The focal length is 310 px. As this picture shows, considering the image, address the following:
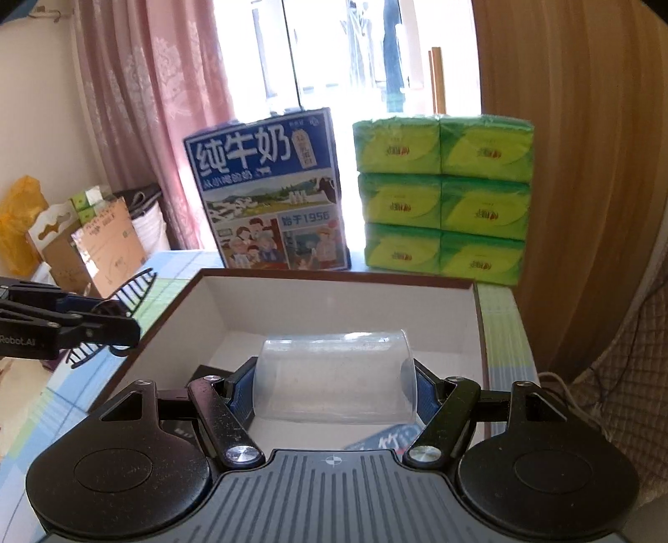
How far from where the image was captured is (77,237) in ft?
2.901

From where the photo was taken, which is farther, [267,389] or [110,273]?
[110,273]

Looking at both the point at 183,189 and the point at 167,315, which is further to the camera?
the point at 183,189

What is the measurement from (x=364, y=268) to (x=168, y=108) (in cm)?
138.2

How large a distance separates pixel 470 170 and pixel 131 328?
1.383ft

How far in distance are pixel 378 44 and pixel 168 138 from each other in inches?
51.82

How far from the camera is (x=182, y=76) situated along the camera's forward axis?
112.3cm

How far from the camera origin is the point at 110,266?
1082 millimetres

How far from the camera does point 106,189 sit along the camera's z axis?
115.1cm

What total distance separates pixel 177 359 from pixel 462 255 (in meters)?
0.428

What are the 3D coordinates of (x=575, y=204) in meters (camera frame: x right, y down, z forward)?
(0.461, -0.163, 0.447)

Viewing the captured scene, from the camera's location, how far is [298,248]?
0.517 meters

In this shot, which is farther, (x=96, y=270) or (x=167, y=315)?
(x=96, y=270)

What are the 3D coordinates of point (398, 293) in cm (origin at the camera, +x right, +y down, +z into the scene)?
(7.0, 0.4, 32.9)

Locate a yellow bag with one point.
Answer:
[21,217]

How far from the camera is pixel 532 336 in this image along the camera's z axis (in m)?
0.660

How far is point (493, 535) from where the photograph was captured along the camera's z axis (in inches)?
1.31

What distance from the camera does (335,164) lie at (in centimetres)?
43.1
